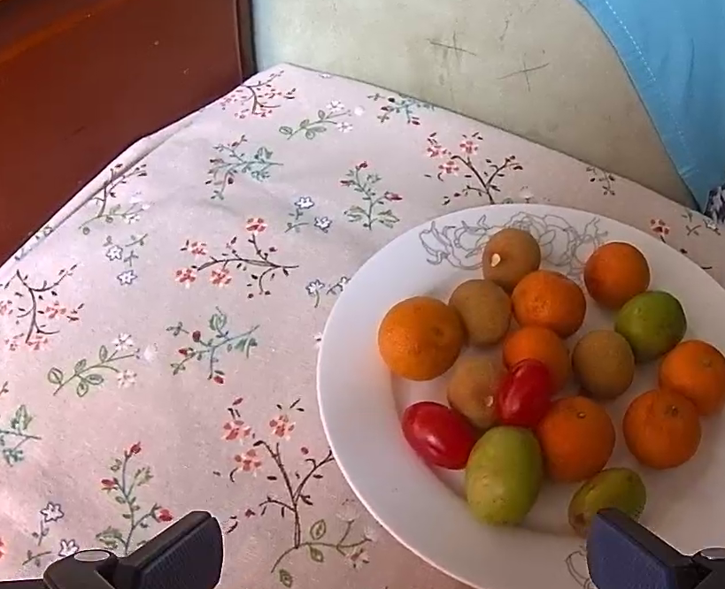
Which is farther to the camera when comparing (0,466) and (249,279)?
(249,279)

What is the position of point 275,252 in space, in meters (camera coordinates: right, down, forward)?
(-0.044, -0.021, 0.331)

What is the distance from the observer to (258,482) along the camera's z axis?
24.7cm

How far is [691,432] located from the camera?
226 millimetres

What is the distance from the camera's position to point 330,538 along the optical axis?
0.23 metres

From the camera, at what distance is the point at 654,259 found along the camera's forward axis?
0.31 m

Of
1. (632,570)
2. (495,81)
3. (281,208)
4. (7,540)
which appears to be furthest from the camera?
(495,81)

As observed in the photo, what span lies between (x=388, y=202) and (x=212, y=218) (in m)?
0.09

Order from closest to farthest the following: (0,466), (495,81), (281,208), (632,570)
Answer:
1. (632,570)
2. (0,466)
3. (281,208)
4. (495,81)

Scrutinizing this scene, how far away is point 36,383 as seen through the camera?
278 mm

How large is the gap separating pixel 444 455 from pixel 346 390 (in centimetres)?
4.8

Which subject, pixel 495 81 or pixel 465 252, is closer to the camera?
pixel 465 252

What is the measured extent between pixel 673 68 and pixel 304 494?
0.28 metres

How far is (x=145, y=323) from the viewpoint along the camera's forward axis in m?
0.30

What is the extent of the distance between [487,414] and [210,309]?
141 mm

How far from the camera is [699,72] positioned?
0.980 ft

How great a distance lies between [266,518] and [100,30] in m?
0.27

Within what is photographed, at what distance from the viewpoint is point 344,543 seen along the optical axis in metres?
0.23

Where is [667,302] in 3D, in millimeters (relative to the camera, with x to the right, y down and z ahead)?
(131, 1, 263)

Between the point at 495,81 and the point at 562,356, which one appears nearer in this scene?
the point at 562,356

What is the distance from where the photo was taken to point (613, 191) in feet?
1.15

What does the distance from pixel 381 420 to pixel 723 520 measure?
0.462ft

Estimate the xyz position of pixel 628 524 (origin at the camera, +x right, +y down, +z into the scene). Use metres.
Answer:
(0.056, 0.048, 0.126)
